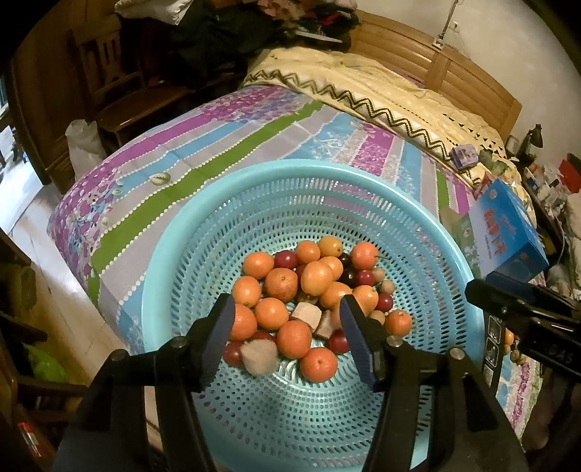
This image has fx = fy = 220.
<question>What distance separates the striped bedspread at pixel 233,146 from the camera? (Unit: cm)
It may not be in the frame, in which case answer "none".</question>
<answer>42.3 cm</answer>
